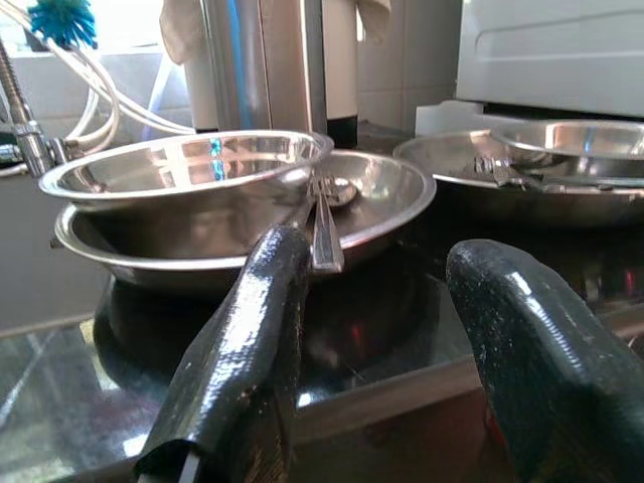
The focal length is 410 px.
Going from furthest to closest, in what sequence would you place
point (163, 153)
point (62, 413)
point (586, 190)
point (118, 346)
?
point (163, 153)
point (586, 190)
point (118, 346)
point (62, 413)

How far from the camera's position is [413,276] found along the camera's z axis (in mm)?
195

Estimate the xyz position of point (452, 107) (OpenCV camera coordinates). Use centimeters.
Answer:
(17.8, -18.4, 57.3)

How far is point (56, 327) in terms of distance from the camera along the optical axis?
16.8cm

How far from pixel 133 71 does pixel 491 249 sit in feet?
1.957

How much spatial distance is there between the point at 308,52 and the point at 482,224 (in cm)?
23.5

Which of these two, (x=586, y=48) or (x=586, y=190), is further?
(x=586, y=48)

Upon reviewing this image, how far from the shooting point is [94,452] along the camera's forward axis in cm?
11.3

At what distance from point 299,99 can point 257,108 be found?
0.136 ft

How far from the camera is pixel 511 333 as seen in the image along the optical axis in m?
0.069

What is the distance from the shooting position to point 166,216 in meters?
0.179

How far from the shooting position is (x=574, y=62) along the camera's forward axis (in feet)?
1.289

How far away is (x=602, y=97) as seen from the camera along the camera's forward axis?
36.9 centimetres

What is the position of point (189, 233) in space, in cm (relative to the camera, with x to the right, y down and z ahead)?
(-6.4, -0.2, 18.8)

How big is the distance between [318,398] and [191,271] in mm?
67

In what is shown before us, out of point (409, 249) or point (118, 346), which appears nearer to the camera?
point (118, 346)

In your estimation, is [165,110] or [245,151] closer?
[245,151]

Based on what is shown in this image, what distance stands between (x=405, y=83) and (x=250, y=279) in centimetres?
72.9

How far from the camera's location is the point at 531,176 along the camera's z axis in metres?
0.244

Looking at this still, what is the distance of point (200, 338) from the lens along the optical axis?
6.3 cm

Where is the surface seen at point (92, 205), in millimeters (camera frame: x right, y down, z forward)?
(-104, -14, 179)

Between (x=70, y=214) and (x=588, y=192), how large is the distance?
258 millimetres

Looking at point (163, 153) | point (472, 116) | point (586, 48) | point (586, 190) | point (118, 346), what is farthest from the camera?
point (472, 116)
